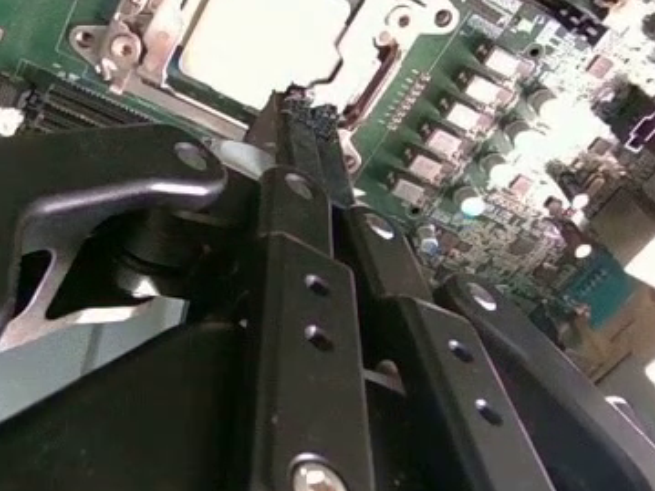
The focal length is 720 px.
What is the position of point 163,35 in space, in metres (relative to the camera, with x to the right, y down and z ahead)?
(-0.048, -0.062, 0.206)

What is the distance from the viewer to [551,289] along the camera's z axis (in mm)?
287

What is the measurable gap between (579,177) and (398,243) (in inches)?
5.89

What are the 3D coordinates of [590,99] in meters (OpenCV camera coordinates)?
(0.085, -0.048, 0.241)

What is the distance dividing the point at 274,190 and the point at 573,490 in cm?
6.0

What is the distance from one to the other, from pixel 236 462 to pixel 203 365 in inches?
0.65

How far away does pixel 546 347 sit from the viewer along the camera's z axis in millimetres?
118

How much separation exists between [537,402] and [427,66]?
0.144m

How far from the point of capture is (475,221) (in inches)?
10.45

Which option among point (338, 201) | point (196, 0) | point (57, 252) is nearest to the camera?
point (57, 252)

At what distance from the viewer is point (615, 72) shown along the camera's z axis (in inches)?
9.32

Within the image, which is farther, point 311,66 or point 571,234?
point 571,234

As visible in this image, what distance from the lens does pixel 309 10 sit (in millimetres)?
205

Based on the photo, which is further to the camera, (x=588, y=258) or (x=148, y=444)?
(x=588, y=258)

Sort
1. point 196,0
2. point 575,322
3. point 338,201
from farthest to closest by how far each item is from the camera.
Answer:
point 575,322 → point 196,0 → point 338,201

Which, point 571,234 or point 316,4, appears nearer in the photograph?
point 316,4

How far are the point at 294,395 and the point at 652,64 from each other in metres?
0.206

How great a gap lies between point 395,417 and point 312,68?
0.481ft

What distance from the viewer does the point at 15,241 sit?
0.255 ft

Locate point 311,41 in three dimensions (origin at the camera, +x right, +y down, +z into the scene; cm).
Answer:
(-0.5, -6.1, 21.1)

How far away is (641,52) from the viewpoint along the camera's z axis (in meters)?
0.233

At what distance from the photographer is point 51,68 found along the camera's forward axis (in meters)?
0.216

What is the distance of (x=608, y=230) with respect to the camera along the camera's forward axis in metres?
0.261
